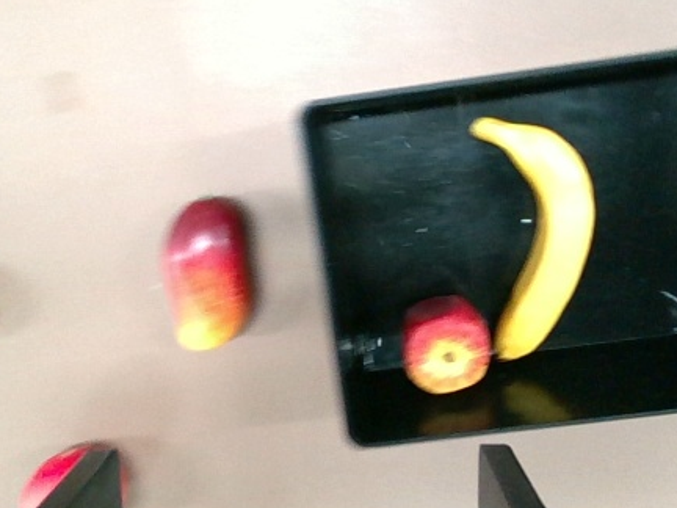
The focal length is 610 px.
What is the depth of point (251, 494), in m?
0.549
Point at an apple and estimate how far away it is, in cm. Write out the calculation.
Pixel: (447, 334)
Edges: (447, 297), (447, 392)
Size in the image = 392 - 297 = 95 px
Real size ≈ 7.4 cm
Depth = focal length * real size / size in the image = 610 * 7.4 / 95 = 47.5 cm
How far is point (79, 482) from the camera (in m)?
0.130
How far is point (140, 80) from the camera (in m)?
0.468
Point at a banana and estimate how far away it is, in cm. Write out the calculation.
Pixel: (550, 165)
Edges: (527, 125), (551, 327)
Size in the image = sqrt((551 - 527)^2 + (327 - 125)^2) = 203 px
Real size ≈ 15.8 cm
Depth = focal length * real size / size in the image = 610 * 15.8 / 203 = 47.5 cm
